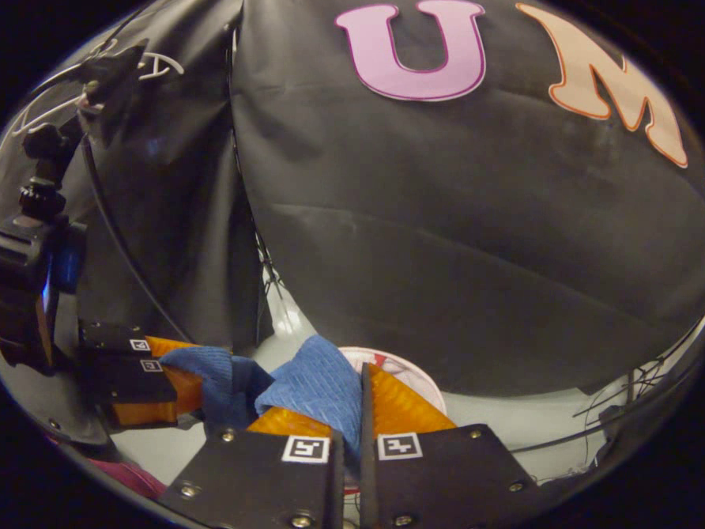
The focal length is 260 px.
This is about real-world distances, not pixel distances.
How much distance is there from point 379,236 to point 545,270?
35.7cm

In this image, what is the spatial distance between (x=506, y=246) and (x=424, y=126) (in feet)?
0.966

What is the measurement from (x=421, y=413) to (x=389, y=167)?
18.63 inches

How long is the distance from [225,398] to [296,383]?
0.293ft

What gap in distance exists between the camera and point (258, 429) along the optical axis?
7.3 cm

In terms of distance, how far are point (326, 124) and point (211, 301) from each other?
603mm

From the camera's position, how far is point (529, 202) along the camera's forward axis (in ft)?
1.144

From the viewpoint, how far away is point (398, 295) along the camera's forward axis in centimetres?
57.9

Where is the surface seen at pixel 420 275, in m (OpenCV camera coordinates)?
(0.147, 0.027, 0.529)

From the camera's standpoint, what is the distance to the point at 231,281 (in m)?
0.668

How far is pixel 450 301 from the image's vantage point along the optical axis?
1.726 ft

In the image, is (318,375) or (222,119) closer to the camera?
(318,375)

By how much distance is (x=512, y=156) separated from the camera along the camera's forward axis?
32.5 centimetres

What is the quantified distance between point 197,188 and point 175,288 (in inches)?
12.01

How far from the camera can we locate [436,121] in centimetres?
36.6

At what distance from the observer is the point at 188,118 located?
1.378ft

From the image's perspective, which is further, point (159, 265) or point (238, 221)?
point (238, 221)

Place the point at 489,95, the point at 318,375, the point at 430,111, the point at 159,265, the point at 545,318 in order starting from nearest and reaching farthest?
the point at 318,375 → the point at 489,95 → the point at 430,111 → the point at 545,318 → the point at 159,265

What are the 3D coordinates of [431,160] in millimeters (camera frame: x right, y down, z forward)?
(145, -216, 414)

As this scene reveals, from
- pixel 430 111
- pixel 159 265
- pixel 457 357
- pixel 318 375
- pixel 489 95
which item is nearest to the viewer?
pixel 318 375

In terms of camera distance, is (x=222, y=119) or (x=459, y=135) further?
(x=222, y=119)

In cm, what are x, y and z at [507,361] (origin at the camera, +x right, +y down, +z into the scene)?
(41.2, 29.2, 53.5)

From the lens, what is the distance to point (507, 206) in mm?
377
